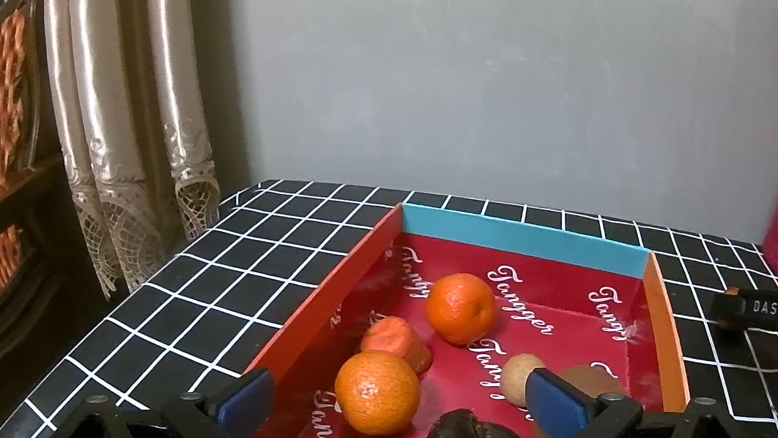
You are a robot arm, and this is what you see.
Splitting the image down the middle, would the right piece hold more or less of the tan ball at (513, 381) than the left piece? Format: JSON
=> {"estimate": "more"}
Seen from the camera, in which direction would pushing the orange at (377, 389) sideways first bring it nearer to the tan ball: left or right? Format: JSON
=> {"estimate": "right"}
